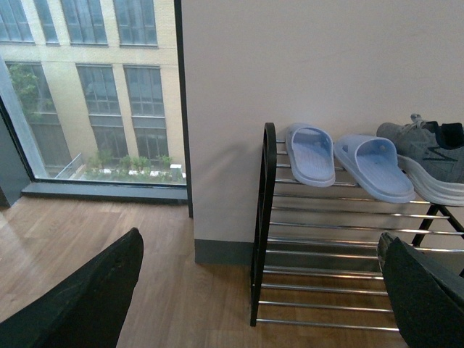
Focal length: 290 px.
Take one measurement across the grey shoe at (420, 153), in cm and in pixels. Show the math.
True size ≈ 14.8 cm
Edges: (420, 117), (420, 195)
Size in the image = 195 - 117 = 78 px
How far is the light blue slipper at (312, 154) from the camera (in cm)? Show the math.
True size ≈ 8.5 cm
Edges: (289, 156), (332, 153)
Size in the image = sqrt((332 - 289)^2 + (156 - 153)^2) = 43 px
Distance = focal length * true size / size in the image = 290 * 8.5 / 43 = 57.3 cm
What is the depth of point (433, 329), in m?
0.074
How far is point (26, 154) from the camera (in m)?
1.357
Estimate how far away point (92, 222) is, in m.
1.204
